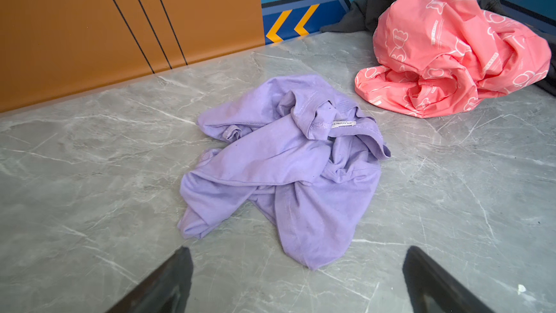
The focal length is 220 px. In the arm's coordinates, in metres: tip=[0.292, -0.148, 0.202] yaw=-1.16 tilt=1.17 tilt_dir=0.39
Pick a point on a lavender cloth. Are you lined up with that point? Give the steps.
Lavender cloth: at (298, 161)
Going straight down, the gripper lands at: (293, 304)
Error right in the picture: about 0.003 m
Error up in the picture: about 0.135 m
Picture right, in the arm's axes = (cos(yaw), sin(yaw)) = (cos(-1.16), sin(-1.16)) = (0.399, -0.917)
Picture up, in the arm's axes = (-sin(yaw), cos(yaw)) = (0.917, 0.399)
Move = error right * picture right + error up * picture up = 0.003 * (0.399, -0.917) + 0.135 * (0.917, 0.399) = (0.125, 0.051) m
Target = tip + move = (0.292, -0.148) + (0.125, 0.051) = (0.417, -0.097) m
Distance to move = sqrt(0.125^2 + 0.051^2) = 0.135 m
Lined up (within 0.02 m)? 0.135 >= 0.02, so no
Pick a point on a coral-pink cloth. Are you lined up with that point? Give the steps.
Coral-pink cloth: at (458, 55)
Going straight down, the gripper lands at: (293, 304)
Error right in the picture: about 0.248 m
Error up in the picture: about 0.277 m
Picture right, in the arm's axes = (cos(yaw), sin(yaw)) = (cos(-1.16), sin(-1.16)) = (0.399, -0.917)
Picture up, in the arm's axes = (-sin(yaw), cos(yaw)) = (0.917, 0.399)
Move = error right * picture right + error up * picture up = 0.248 * (0.399, -0.917) + 0.277 * (0.917, 0.399) = (0.353, -0.117) m
Target = tip + move = (0.292, -0.148) + (0.353, -0.117) = (0.645, -0.265) m
Distance to move = sqrt(0.353^2 + (-0.117)^2) = 0.372 m
Lined up (within 0.02 m)? 0.372 >= 0.02, so no
